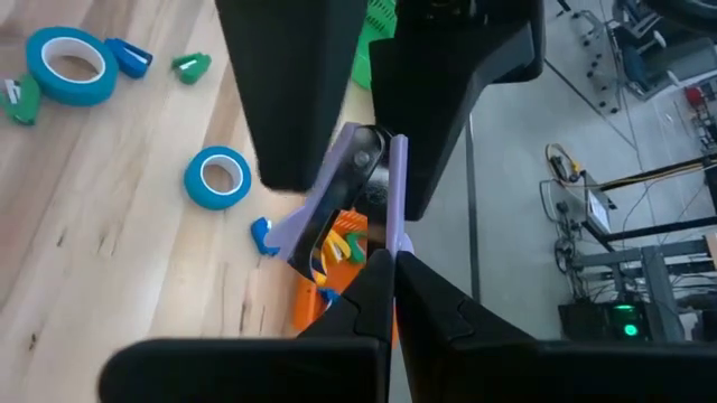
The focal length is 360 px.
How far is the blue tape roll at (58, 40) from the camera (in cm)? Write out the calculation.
Real size ≈ 6.7 cm
Edge pixels: (72, 28), (72, 104)
Apparent size = 104 − 28 = 76 px
Distance = focal length × real size / apparent size = 360 × 6.7 / 76 = 31.7 cm
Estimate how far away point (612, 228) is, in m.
2.981
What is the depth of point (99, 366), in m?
0.285
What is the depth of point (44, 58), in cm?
29.8
